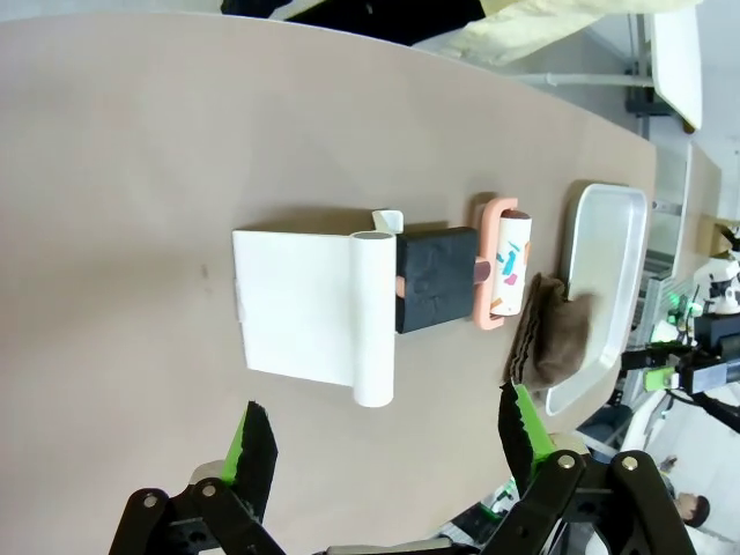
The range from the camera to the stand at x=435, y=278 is thirty-three centimetres.
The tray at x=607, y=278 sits sixty-eight centimetres from the camera.
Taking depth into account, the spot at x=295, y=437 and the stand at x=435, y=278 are eighteen centimetres apart.
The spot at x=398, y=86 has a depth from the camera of thirty-one centimetres.
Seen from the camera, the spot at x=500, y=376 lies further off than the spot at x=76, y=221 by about thirty-two centimetres.
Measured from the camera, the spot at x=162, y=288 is twenty-four centimetres away.
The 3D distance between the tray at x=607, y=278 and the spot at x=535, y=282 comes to twenty-six centimetres.
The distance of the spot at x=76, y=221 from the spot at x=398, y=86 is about twenty-six centimetres.
